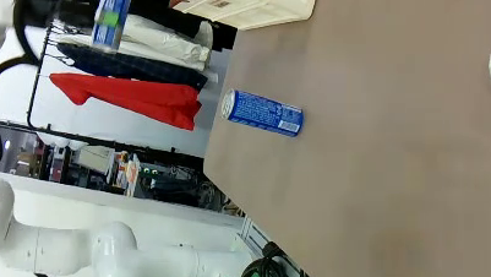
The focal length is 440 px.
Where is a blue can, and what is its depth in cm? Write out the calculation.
Position in the image: (244, 108)
Endpoints: (223, 102), (301, 123)
Size in the image = √((301 - 223)² + (123 - 102)²) = 81 px
Real size ≈ 13.6 cm
Depth = focal length · real size / size in the image = 440 · 13.6 / 81 = 73.9 cm
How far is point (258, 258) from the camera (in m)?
1.03
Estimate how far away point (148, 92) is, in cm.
197.0
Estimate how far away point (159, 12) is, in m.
1.95
